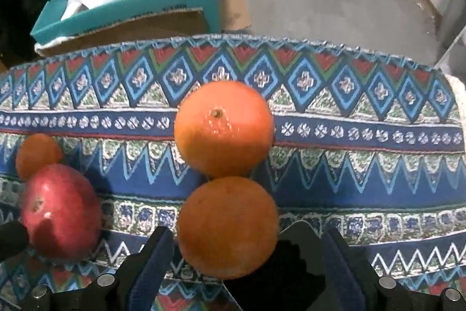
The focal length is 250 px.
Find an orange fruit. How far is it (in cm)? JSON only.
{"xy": [228, 223], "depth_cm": 12.6}
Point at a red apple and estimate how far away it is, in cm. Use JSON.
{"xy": [60, 203], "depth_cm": 12.7}
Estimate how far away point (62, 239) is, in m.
0.13
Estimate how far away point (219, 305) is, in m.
0.16
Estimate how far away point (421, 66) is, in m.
0.19
